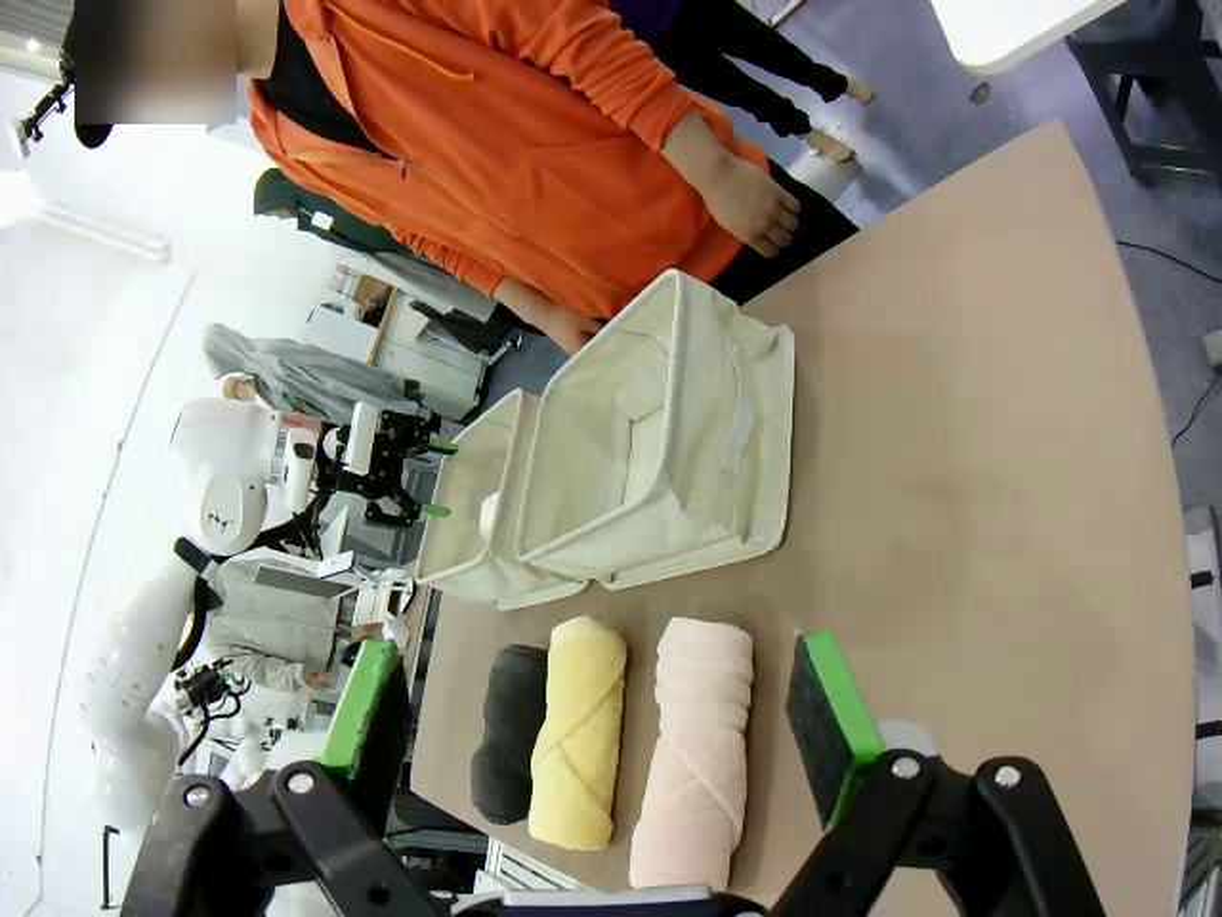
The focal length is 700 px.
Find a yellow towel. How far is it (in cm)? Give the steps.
Position in the image: (575, 763)
Endpoints: (542, 730), (620, 737)
Size in pixels = √((620 − 542)² + (737 − 730)²) = 78 px
Physical size ≈ 7.4 cm
Distance from the camera = focal length × physical size / size in pixels = 700 × 7.4 / 78 = 66.4 cm
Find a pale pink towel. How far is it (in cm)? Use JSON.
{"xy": [690, 830], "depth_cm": 44.7}
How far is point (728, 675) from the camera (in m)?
0.499
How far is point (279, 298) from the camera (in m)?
4.666
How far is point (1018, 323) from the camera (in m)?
0.404
